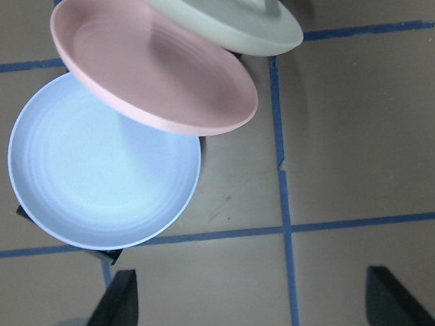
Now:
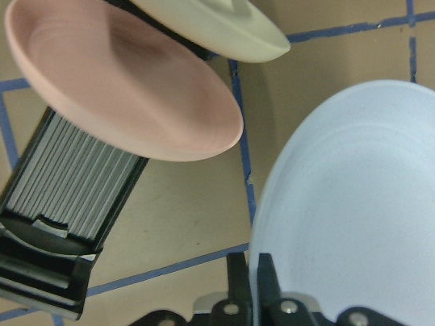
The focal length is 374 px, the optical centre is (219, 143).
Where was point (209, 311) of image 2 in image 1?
on the gripper
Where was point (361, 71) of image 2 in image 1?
[408, 70]
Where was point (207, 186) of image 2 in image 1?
[242, 166]
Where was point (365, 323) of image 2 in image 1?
on the gripper
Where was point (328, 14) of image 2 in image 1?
[376, 11]
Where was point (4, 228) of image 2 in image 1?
hidden
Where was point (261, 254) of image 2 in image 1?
on the gripper
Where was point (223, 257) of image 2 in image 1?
[252, 237]
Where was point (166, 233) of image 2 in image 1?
[199, 205]
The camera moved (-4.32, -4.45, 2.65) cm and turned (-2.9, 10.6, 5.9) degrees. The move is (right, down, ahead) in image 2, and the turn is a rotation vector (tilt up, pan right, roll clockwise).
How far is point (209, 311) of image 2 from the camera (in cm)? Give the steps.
In image 1: it moves with the camera, so can't triangulate
Estimated depth ≈ 11.7 cm
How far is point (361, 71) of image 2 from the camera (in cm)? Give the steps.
In image 1: (408, 70)
Lens distortion: small
Corrected for the turn = (408, 70) rotated by (2.9, -10.6, -5.9) degrees = (321, 41)
Disparity in x = 321 - 361 = -40 px
Pixels from centre = 321 - 219 = 102 px
Depth = (focal length · move right - pixels from centre · move ahead) / disparity = (374 · (-4.32) - 102 · 2.65) / (-40) = (-1615.68 - 270.3) / (-40) = -1885.98 / (-40) = 47.1 cm
